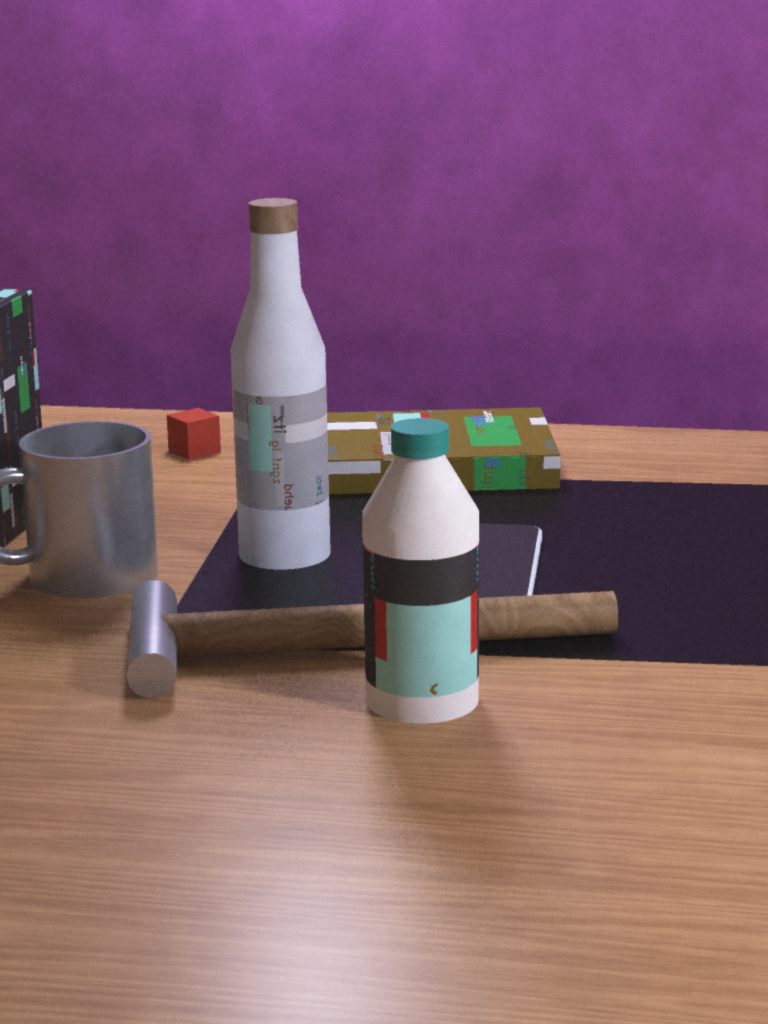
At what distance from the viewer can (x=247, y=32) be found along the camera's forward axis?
1.635m

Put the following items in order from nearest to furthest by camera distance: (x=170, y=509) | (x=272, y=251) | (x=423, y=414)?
(x=272, y=251)
(x=170, y=509)
(x=423, y=414)

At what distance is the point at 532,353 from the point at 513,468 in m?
0.355

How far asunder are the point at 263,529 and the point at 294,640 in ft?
0.489

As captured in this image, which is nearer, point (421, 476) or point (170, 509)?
point (421, 476)

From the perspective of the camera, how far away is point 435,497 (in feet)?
3.147

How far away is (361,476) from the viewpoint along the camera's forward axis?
4.417 feet

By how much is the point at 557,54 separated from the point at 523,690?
750 millimetres

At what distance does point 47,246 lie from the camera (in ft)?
5.681

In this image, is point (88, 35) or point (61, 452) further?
point (88, 35)

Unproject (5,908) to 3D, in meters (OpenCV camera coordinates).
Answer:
(-0.165, 0.173, 0.820)

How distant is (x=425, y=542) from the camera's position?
957mm

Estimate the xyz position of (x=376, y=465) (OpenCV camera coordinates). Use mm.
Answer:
(-5, -33, 1344)

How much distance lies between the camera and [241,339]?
1.173 m

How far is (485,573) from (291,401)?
162 millimetres

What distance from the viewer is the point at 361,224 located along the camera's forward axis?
167.3 centimetres

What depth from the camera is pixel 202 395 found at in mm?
1752
